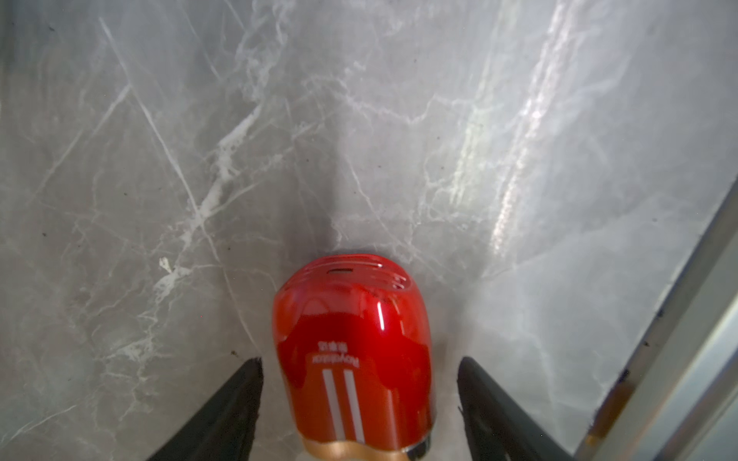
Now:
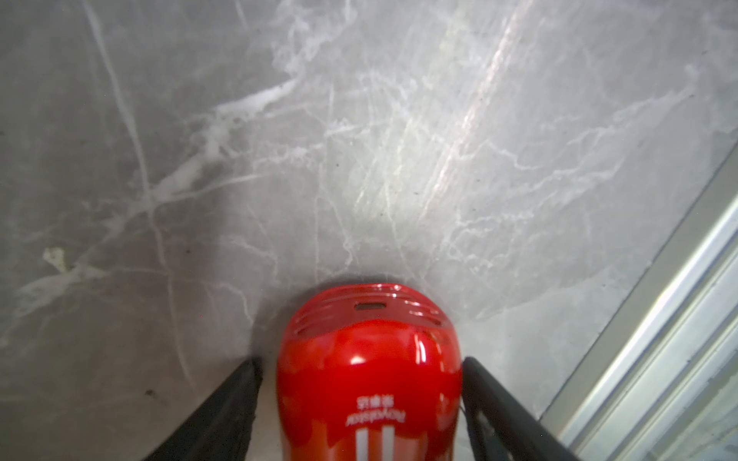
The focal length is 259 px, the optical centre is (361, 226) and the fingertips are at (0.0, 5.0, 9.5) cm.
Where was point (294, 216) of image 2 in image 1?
[288, 209]
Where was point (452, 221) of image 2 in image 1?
[423, 184]
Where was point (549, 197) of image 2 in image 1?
[531, 132]
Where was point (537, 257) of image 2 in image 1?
[538, 202]
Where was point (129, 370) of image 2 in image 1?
[218, 336]
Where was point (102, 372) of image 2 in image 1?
[204, 338]
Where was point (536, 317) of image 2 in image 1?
[561, 270]
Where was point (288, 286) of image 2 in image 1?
[298, 266]
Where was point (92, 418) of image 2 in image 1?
[207, 369]
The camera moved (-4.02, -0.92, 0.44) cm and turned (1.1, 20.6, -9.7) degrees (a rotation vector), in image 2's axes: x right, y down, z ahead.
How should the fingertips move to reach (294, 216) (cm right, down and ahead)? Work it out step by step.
In image 1: (288, 209)
Lens distortion: small
With the camera's turn undone = (288, 209) rotated by (-1.1, -20.6, 9.7) degrees = (176, 188)
Shift in x = 176 − 294 = -118 px
Pixels from centre = 176 − 361 = -185 px
Depth = (focal length × move right − pixels from centre × move ahead) ÷ shift = (259 × (-4.02) − (-185) × 0.44) ÷ (-118) = (-1041.18 − (-81.4)) ÷ (-118) = -959.78 ÷ (-118) = 8.1 cm
Right of the camera = (x − centre x) × depth ÷ focal length = (294 − 361) × 8.1 ÷ 259 = -2.1 cm
Down from the camera = (y − centre y) × depth ÷ focal length = (216 − 226) × 8.1 ÷ 259 = -0.3 cm
From the fingertips = (right, down, depth) − fingertips = (-2.1, -0.3, 8.1) − (0.0, 5.0, 9.5) = (-2.1, -5.3, -1.4) cm
Would the fingertips close on that exact spot? no
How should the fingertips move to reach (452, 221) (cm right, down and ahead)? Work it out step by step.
In image 1: (423, 184)
Lens distortion: small
With the camera's turn undone = (423, 184) rotated by (-1.1, -20.6, 9.7) degrees = (335, 193)
Shift in x = 335 − 452 = -117 px
Pixels from centre = 335 − 361 = -26 px
Depth = (focal length × move right − pixels from centre × move ahead) ÷ shift = (259 × (-4.02) − (-26) × 0.44) ÷ (-117) = (-1041.18 − (-11.44)) ÷ (-117) = -1029.74 ÷ (-117) = 8.8 cm
Right of the camera = (x − centre x) × depth ÷ focal length = (452 − 361) × 8.8 ÷ 259 = 3.1 cm
Down from the camera = (y − centre y) × depth ÷ focal length = (221 − 226) × 8.8 ÷ 259 = -0.2 cm
From the fingertips = (right, down, depth) − fingertips = (3.1, -0.2, 8.8) − (0.0, 5.0, 9.5) = (3.1, -5.2, -0.7) cm
Would the fingertips close on that exact spot? no
